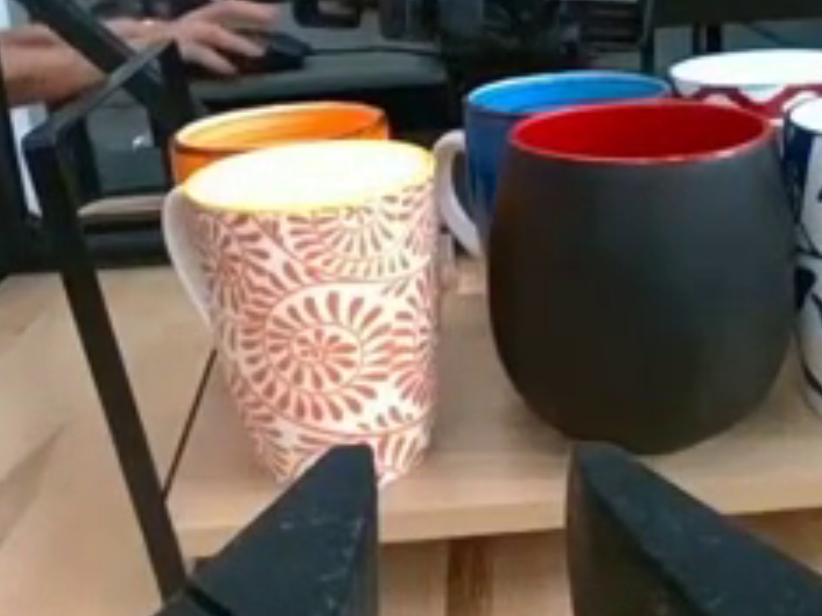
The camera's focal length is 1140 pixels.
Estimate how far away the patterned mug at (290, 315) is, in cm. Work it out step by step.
Real size: about 7.5 cm
Opposite edges: (207, 321), (437, 306)
Apparent size = sqrt((437 - 207)^2 + (321 - 306)^2) = 230 px
Distance = focal length * real size / apparent size = 1140 * 7.5 / 230 = 37.2 cm
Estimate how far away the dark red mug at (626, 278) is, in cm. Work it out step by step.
Real size: about 9.7 cm
Opposite edges: (491, 278), (792, 278)
Apparent size = 792 - 491 = 301 px
Distance = focal length * real size / apparent size = 1140 * 9.7 / 301 = 36.7 cm
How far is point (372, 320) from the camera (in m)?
0.349
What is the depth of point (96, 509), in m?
0.485
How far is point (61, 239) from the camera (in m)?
0.334
